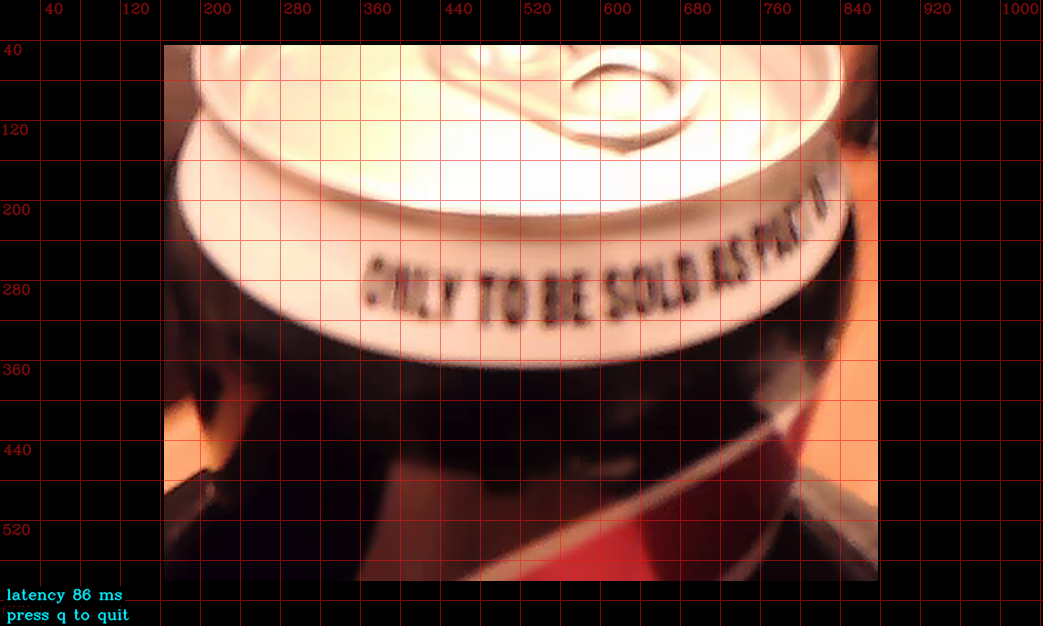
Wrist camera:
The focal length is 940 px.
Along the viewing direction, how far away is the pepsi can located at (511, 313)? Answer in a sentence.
I'd say 6.1 cm.
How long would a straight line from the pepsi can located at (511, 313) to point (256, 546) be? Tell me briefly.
Around 4.0 cm.
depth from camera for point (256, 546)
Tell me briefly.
Looks like 8.6 cm.
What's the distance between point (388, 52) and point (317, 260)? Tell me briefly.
approx 2.1 cm
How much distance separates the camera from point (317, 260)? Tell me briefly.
6.3 cm from the camera.
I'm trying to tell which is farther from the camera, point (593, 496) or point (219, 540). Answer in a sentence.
Point (219, 540) sits farther back.
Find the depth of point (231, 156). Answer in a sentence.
That's 6.6 cm.
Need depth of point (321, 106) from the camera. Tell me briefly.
Close to 6.7 cm.
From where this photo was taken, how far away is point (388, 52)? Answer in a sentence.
It's roughly 7.4 cm from the lens.
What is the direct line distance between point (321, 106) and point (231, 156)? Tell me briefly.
Looks like 0.7 cm.
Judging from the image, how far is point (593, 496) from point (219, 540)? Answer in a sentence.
The distance is about 5.7 cm.
